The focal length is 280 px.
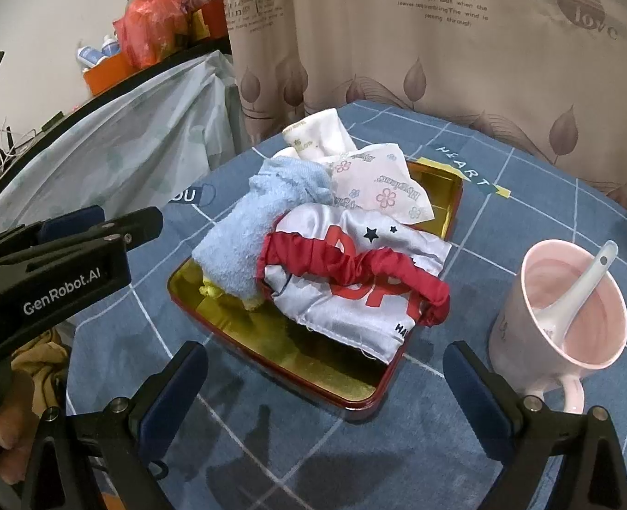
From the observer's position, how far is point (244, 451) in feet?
0.523

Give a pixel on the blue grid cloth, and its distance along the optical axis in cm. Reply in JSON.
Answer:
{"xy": [281, 456], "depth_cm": 15.5}

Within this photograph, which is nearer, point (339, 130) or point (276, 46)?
point (339, 130)

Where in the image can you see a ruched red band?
(355,266)

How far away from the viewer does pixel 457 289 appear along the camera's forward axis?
22.4cm

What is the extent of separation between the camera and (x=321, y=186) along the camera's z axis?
0.193 m

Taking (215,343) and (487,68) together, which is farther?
(487,68)

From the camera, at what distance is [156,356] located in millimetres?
217

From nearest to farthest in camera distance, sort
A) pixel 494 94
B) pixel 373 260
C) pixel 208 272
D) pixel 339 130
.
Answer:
pixel 373 260, pixel 208 272, pixel 339 130, pixel 494 94

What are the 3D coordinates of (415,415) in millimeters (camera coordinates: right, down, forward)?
(68, 108, 162)

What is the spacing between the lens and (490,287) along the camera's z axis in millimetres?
220

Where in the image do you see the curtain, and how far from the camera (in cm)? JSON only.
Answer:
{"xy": [420, 40], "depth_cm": 37.0}

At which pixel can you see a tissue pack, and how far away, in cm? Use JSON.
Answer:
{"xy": [378, 188], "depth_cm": 20.0}

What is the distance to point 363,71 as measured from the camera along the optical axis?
1.647ft

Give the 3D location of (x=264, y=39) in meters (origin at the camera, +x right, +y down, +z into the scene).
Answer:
(-0.120, -0.500, 0.517)

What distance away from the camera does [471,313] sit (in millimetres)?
207

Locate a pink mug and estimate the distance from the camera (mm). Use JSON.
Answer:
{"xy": [518, 336], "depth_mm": 132}

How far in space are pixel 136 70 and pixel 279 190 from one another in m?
0.827

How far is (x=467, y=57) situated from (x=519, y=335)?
1.470ft

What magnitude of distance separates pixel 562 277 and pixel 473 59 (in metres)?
0.393

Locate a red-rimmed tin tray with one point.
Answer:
(373, 403)

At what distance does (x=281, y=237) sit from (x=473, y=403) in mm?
133

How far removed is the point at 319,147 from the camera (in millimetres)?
291
